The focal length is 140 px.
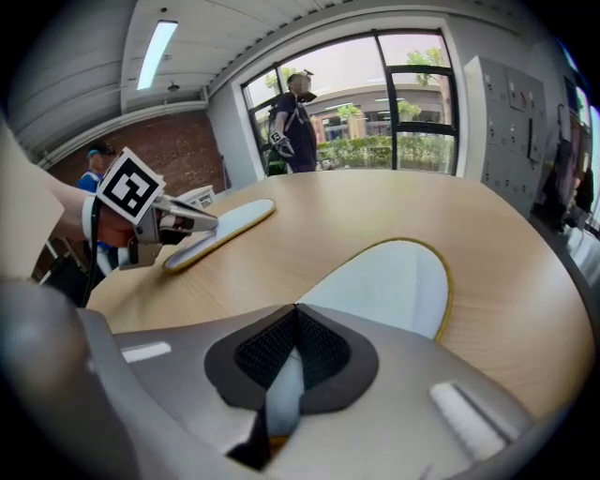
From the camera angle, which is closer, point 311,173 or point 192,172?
point 311,173

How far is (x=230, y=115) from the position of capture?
2.184m

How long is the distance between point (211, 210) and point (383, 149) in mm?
2322

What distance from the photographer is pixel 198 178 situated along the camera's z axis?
8.582 feet

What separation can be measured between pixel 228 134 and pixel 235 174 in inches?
37.16

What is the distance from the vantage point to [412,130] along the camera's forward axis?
131.3 centimetres

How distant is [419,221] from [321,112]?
2.528 m

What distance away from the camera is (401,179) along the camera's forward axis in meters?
0.346

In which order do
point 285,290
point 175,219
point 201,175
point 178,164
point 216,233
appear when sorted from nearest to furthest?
1. point 285,290
2. point 175,219
3. point 216,233
4. point 178,164
5. point 201,175

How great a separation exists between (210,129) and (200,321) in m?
4.020

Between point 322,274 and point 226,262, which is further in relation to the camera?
point 226,262

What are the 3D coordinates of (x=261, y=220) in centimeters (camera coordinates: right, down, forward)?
(-7.9, -2.9, 28.1)

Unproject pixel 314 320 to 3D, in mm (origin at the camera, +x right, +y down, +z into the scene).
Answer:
(9, 55, 83)

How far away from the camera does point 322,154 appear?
2227 millimetres

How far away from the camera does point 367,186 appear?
33.7 centimetres

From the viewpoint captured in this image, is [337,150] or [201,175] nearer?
[337,150]

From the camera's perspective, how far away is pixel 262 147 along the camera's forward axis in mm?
2616

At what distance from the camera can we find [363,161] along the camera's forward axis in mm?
1979

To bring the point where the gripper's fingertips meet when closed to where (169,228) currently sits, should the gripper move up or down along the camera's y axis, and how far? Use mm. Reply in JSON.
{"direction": "up", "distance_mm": 63}

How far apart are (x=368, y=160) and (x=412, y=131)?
0.763m

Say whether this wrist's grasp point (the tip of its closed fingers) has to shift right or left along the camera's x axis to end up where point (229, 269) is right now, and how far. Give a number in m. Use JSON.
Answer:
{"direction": "left", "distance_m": 0.088}

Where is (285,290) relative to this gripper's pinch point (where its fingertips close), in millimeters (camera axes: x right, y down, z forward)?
(-7, 2, 27)

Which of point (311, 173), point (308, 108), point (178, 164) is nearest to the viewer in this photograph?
point (311, 173)

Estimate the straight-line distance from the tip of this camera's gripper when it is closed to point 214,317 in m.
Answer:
0.085

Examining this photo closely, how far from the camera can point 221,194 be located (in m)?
3.203

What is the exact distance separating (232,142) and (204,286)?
3.462 m

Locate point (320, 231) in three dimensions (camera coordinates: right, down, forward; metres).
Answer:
(0.030, -0.006, 0.208)
